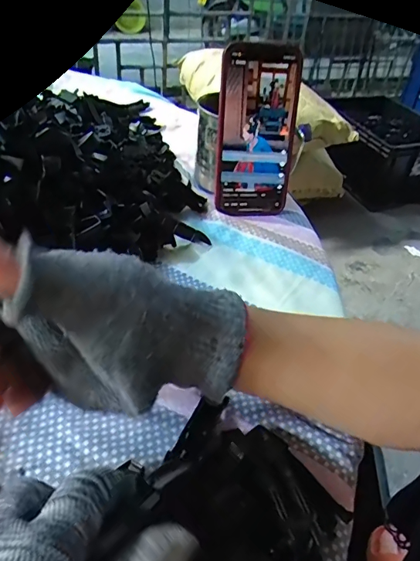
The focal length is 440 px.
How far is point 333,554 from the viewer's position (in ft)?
0.762

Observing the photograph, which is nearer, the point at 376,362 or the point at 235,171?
the point at 376,362

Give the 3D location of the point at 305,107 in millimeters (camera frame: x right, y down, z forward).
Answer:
(380, -688, 1771)

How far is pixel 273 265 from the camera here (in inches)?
16.14

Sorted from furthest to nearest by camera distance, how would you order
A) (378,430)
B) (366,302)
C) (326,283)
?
(366,302), (326,283), (378,430)

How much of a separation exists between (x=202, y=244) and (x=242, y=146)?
0.110 metres

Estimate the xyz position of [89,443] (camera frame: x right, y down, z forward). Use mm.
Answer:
(-72, 97, 264)

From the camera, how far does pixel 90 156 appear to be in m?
0.398

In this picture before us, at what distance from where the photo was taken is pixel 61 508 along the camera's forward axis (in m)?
0.159

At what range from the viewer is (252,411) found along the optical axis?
0.287 m

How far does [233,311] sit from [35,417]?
5.72 inches

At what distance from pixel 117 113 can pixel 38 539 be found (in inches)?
22.06

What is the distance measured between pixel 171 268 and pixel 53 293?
0.215 meters

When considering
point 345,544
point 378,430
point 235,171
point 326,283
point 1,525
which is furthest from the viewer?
point 235,171

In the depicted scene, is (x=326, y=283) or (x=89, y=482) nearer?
(x=89, y=482)

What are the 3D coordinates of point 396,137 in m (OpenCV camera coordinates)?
(0.974, -0.744, 2.320)

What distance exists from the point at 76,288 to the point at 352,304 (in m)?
1.462

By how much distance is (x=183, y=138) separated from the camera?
596 millimetres

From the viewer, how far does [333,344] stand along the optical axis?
28.3 cm

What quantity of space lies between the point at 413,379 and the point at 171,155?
1.261ft

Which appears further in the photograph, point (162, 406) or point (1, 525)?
point (162, 406)

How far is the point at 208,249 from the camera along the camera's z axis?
0.417 meters

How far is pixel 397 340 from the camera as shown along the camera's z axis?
283 millimetres
